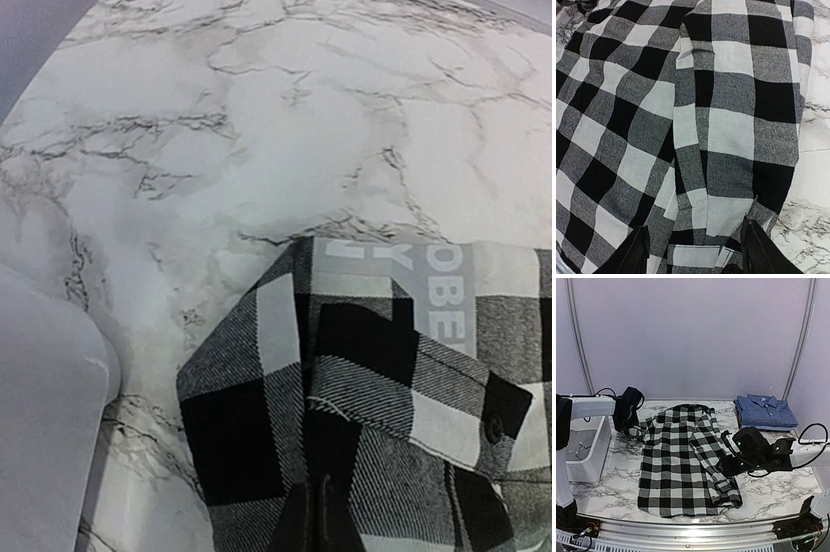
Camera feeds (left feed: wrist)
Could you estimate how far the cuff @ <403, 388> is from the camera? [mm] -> Its depth is about 125 millimetres.
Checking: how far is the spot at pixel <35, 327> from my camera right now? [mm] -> 105 millimetres.
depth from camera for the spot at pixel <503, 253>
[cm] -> The depth is 16.0 centimetres.
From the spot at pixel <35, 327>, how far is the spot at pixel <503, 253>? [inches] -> That's roughly 7.1 inches.
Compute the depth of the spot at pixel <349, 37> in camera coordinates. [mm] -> The depth is 208 millimetres.
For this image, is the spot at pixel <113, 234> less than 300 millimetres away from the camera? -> Yes
